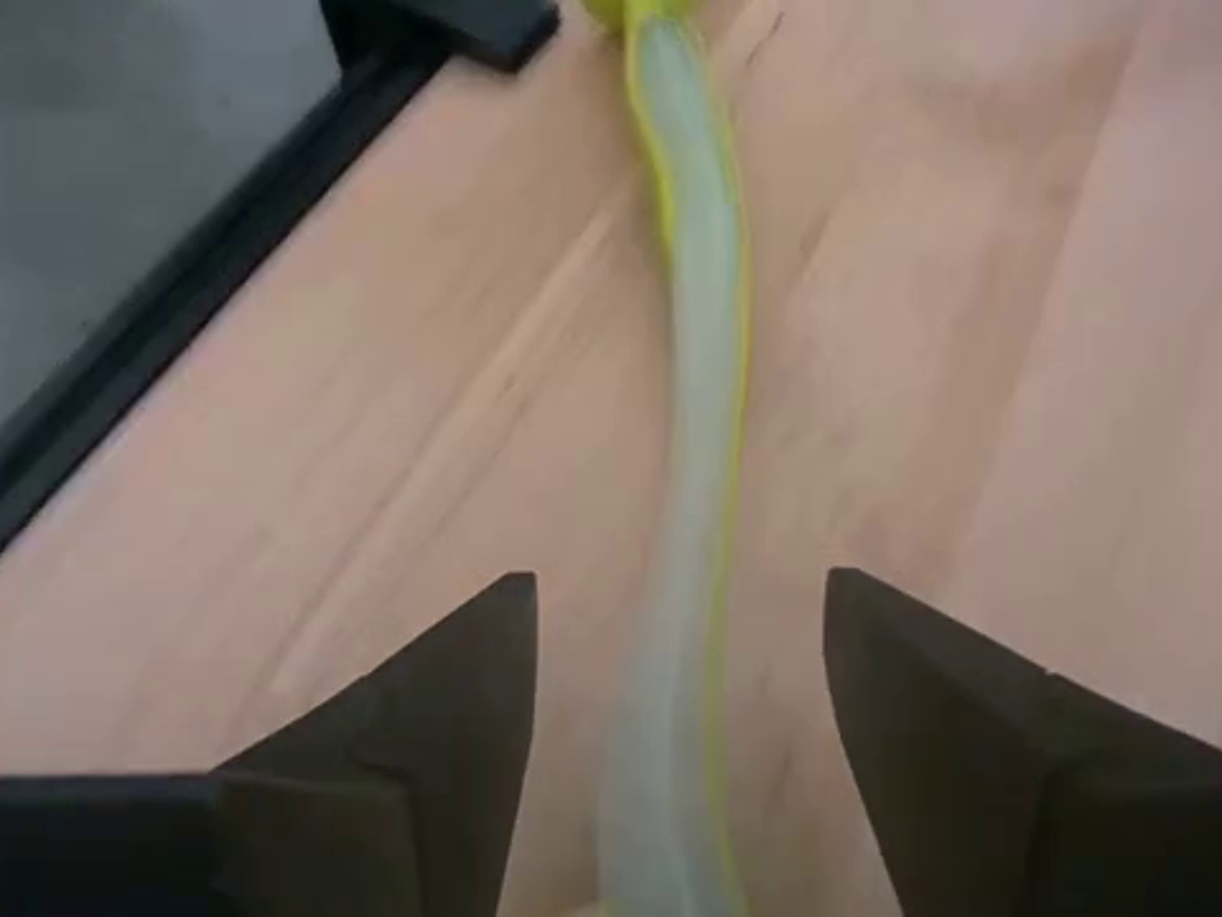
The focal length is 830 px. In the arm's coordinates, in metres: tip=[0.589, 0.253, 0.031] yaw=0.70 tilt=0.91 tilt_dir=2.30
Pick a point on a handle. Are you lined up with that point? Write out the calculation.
Handle: pixel (678, 727)
Where the gripper would land, going straight down: (680, 668)
Gap right in the image ~ -0.001 m
Gap up in the image ~ -0.009 m
Image right, in the arm's axes = (cos(yaw), sin(yaw)) = (cos(0.70), sin(0.70)) = (0.765, 0.644)
Image up, in the arm's axes = (-sin(yaw), cos(yaw)) = (-0.644, 0.765)
Move = gap right * image right + gap up * image up = -0.001 * (0.765, 0.644) + (-0.009) * (-0.644, 0.765) = (0.005, -0.008) m
Target = tip + move = (0.589, 0.253) + (0.005, -0.008) = (0.594, 0.245) m
Distance to move = sqrt(0.005**2 + (-0.008)**2) = 0.009 m
Lined up (within 0.02 m)? 0.009 < 0.02, so yes
